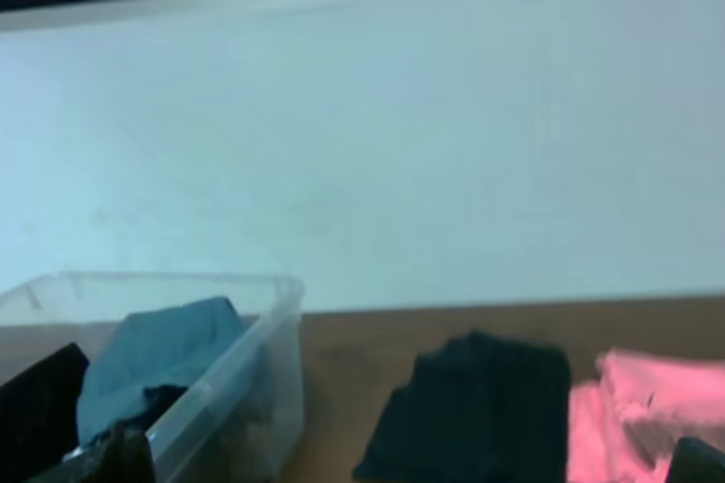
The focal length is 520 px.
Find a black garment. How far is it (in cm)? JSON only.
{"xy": [469, 440], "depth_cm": 39.8}
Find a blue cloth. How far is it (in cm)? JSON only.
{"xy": [169, 342], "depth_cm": 39.2}
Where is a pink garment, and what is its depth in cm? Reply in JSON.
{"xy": [658, 390], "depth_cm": 40.4}
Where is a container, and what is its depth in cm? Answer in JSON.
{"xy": [223, 438], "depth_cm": 32.6}
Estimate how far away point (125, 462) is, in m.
0.088
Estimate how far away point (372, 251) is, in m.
0.634
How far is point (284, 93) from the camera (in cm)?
56.7
